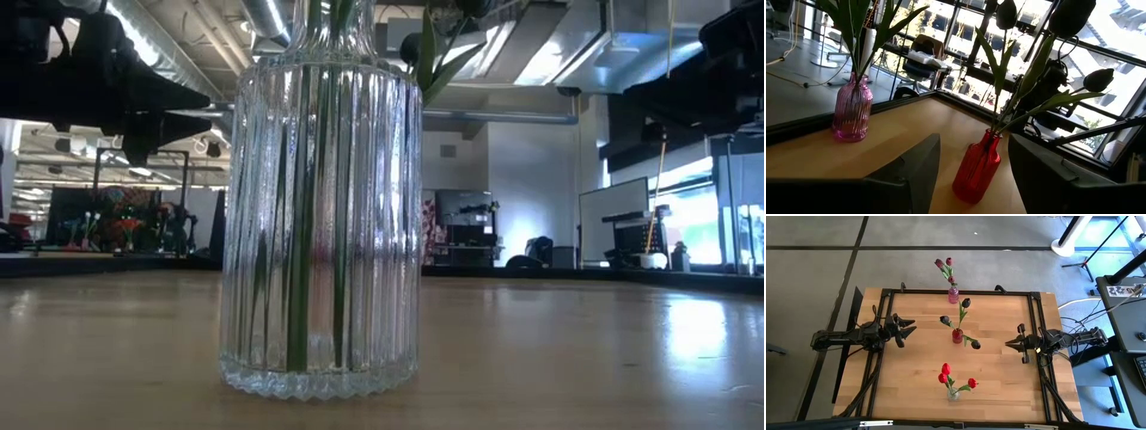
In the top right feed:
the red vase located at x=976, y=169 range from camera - 32.0 cm
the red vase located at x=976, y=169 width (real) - 5.8 cm
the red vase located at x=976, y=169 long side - 12.9 cm
